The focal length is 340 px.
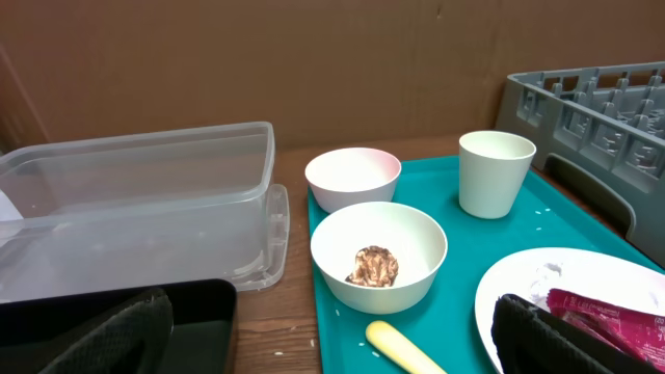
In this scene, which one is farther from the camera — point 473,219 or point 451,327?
point 473,219

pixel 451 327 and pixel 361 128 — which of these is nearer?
pixel 451 327

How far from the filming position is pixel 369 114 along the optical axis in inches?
23.79

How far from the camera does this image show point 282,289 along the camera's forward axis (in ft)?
1.051

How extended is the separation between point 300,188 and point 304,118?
169mm

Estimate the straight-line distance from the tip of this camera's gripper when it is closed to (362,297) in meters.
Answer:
0.175

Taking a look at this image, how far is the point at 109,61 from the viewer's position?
0.537 m

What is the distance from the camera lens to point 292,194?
47.2cm

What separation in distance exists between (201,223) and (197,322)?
0.281 ft

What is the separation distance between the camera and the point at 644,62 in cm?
59.4

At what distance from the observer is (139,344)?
8.1 cm

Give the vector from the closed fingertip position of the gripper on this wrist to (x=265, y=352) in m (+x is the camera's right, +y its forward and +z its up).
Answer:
(-0.053, 0.170, -0.096)

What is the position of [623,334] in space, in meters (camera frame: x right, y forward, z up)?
(0.180, 0.207, -0.091)

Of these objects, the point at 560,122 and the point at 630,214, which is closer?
the point at 630,214

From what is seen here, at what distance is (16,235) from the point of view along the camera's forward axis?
0.905ft

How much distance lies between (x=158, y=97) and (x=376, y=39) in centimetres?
37.7

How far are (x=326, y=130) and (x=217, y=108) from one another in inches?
7.63

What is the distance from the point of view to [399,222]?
34.0 centimetres

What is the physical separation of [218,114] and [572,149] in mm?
537

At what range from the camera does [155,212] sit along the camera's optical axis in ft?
0.909

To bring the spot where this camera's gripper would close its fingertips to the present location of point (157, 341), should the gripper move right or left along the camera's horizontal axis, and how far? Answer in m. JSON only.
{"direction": "left", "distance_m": 0.046}

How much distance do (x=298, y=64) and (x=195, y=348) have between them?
1.443 feet

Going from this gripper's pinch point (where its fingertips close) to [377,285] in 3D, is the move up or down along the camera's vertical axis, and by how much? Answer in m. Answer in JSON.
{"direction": "down", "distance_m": 0.049}

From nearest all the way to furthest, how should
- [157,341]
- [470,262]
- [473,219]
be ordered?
[157,341] < [470,262] < [473,219]

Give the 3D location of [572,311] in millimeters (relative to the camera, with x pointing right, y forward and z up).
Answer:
(151, 212, -78)

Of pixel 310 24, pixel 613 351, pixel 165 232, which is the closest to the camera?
pixel 613 351

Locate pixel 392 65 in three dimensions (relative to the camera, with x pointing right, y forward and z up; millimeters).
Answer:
(98, 562, 204)
